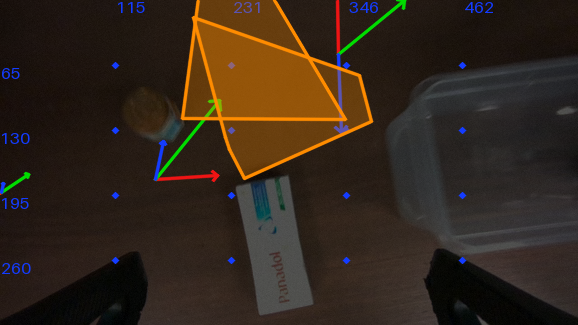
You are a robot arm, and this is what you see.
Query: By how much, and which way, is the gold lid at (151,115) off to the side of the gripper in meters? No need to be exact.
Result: Left 0.12 m
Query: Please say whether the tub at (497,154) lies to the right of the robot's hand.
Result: Yes
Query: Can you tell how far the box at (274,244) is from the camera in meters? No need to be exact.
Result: About 0.27 m
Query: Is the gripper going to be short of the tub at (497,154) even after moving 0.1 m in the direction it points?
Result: Yes
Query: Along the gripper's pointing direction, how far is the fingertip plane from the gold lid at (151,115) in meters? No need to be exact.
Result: About 0.18 m
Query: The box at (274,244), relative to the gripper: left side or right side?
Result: Left
